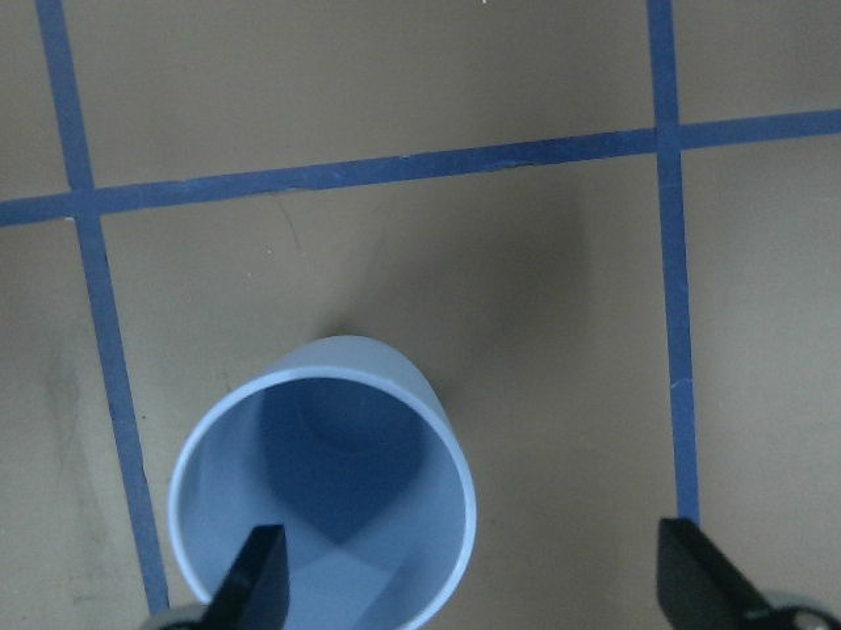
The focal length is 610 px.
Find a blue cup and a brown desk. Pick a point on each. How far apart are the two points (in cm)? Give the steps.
Blue cup: at (323, 486), depth ≈ 23.7 cm
Brown desk: at (394, 80), depth ≈ 23.8 cm
Difference in the image plane ≈ 16.0 cm
Depth difference = 23.8 - 23.7 = 0.1 cm
Straight-line distance = √(difference in the image plane² + depth difference²) = √(16.0² + 0.1²) = 16.0 cm
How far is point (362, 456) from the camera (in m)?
0.257
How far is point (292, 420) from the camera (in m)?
0.250
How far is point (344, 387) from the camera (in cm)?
25.3
